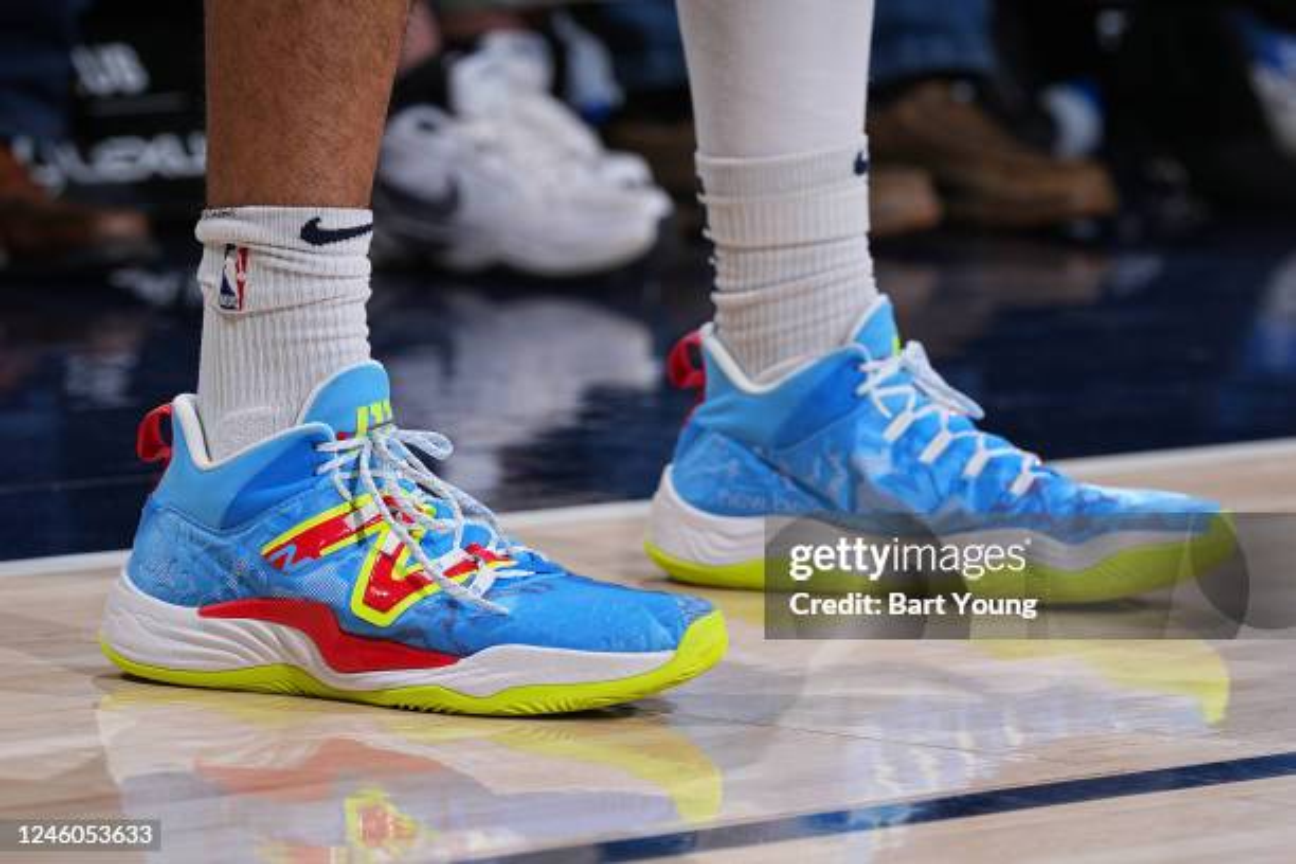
Q: Camera distance of the neon yellow outsole at pixel (443, 699)?
A: 9.5 feet B: 6.5 feet
A: B: 6.5 feet
Q: The blue sneaker at pixel (373, 579) — depth?
A: 3.5 feet B: 6.6 feet
A: B: 6.6 feet
Q: Report the depth value at the white ankle sock cuff at pixel (282, 257).
A: 3.5 feet B: 6.6 feet
A: B: 6.6 feet
Q: From the neon yellow outsole at pixel (443, 699), how far is the white sock at pixel (276, 314)?
A: 0.5 feet B: 0.3 feet C: 1.1 feet D: 0.7 feet
A: D: 0.7 feet
Q: The white sock at pixel (276, 314) is how far from the camera?
A: 6.7 feet B: 3.3 feet C: 27.8 feet D: 13.6 feet
A: A: 6.7 feet
Q: Report the point-to-point distance between the white ankle sock cuff at pixel (282, 257) and the blue sneaker at pixel (373, 579).
A: 0.3 feet B: 0.6 feet C: 1.1 feet
A: B: 0.6 feet
Q: Give me the depth of pixel (558, 704).
A: 13.1 feet B: 6.4 feet
A: B: 6.4 feet
Q: Can you tell how far pixel (591, 740) is from the camera?
A: 2.7 feet B: 6.3 feet C: 9.5 feet D: 4.2 feet
A: B: 6.3 feet
